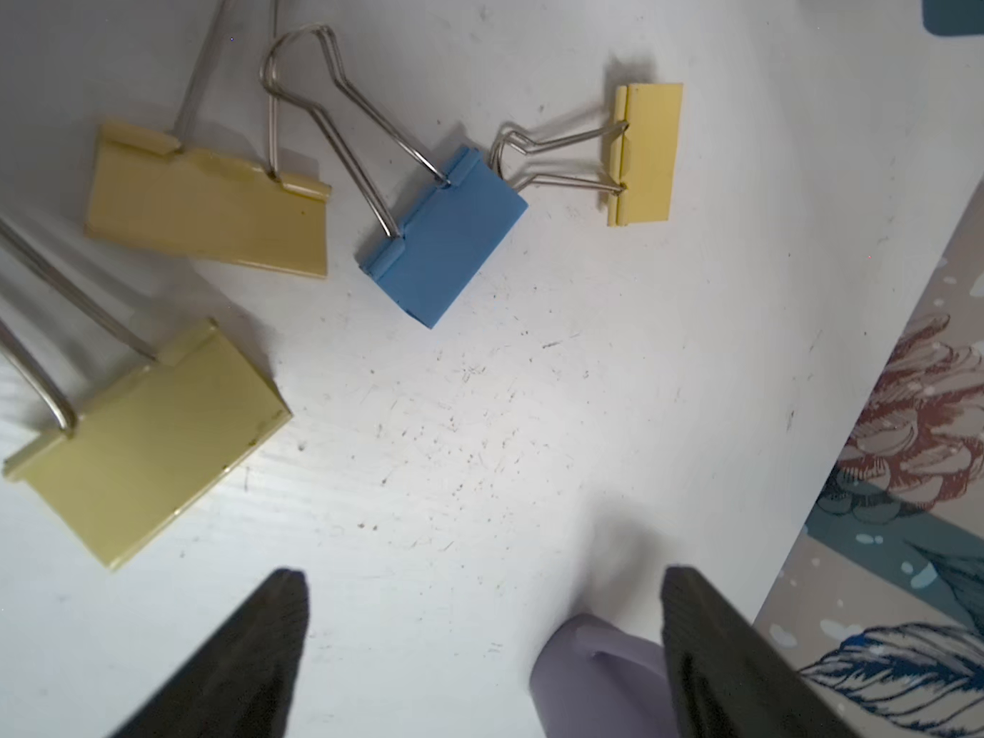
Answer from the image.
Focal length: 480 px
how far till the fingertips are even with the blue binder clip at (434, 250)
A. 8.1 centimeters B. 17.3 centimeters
A
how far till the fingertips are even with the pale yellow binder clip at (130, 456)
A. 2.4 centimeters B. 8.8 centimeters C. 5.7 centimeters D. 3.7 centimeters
A
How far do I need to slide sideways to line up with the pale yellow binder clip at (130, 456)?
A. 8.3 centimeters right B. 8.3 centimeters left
B
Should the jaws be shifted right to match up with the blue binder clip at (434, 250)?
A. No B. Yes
A
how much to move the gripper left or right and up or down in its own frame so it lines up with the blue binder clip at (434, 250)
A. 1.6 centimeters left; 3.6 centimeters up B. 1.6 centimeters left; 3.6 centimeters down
A
